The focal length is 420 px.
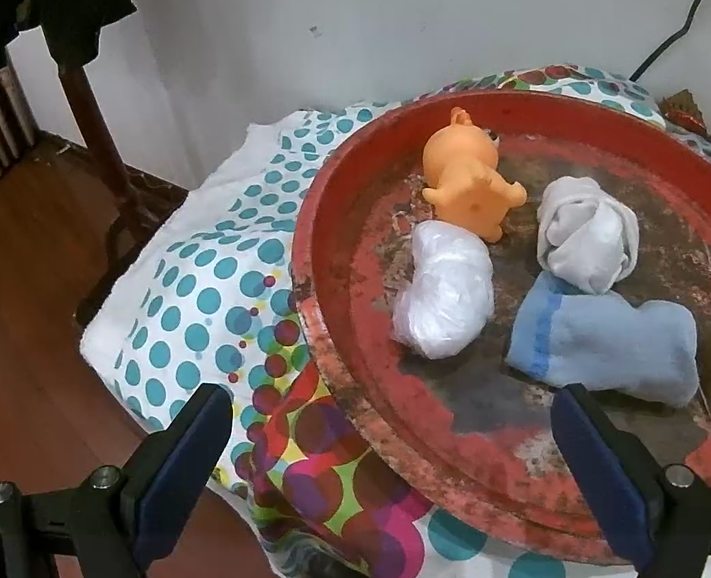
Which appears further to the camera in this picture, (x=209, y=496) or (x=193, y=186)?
(x=193, y=186)

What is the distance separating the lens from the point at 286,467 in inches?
6.71

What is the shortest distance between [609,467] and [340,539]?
12.3 cm

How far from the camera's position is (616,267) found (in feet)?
0.600

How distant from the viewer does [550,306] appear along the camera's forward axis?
0.181m

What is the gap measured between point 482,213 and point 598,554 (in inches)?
7.01

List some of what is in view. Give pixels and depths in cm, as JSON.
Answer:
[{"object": "red tray", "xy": [559, 491], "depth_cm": 14.9}, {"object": "blue sock", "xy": [607, 347], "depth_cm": 15.7}]

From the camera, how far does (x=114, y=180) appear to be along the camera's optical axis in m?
0.833

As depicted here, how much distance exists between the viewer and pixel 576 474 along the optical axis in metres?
0.086

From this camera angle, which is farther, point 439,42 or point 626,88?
point 439,42

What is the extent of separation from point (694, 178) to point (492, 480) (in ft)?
0.925

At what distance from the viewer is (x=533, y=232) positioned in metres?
0.245

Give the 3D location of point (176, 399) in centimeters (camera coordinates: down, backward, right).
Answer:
(9.7, -33.9, -15.8)

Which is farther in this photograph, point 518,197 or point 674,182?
point 674,182

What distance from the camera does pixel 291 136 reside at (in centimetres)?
57.6

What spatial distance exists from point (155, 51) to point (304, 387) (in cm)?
92.4

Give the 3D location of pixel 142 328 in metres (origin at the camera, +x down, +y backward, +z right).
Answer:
(0.039, -0.372, -0.207)

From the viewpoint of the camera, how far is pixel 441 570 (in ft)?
0.448
